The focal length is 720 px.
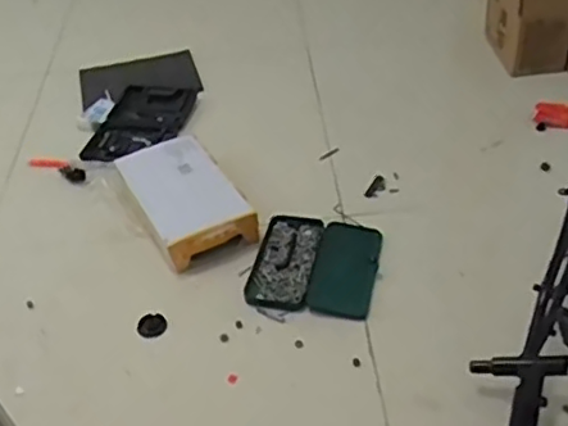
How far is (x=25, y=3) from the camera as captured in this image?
2.525 metres

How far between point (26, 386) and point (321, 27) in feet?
4.447

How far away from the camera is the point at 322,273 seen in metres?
1.425

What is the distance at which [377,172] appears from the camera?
1.681 meters

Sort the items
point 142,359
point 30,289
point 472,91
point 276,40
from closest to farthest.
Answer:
point 142,359 < point 30,289 < point 472,91 < point 276,40

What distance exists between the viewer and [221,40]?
2.357 metres

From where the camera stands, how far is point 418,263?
145.2cm

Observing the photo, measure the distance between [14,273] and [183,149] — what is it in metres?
0.451

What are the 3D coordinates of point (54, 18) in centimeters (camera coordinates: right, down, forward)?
(-76.1, -64.4, 238.1)

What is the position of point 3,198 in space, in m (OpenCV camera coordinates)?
(-0.678, -0.036, 1.735)

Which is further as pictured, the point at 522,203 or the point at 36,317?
the point at 522,203

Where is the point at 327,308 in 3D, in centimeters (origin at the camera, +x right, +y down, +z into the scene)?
(8.2, 18.1, 136.1)

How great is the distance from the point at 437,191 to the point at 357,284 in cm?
35.8

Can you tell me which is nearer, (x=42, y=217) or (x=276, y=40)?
(x=42, y=217)

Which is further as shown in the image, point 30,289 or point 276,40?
point 276,40

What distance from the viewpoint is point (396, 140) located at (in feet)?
5.743

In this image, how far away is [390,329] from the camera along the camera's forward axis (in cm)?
131.2

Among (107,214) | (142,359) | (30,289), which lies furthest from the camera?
(107,214)

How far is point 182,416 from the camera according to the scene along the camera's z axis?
1.236 m

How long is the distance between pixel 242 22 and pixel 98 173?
0.892 metres

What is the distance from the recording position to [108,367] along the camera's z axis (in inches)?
51.53

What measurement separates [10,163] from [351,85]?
0.931 m

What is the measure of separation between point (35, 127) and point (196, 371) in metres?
0.949
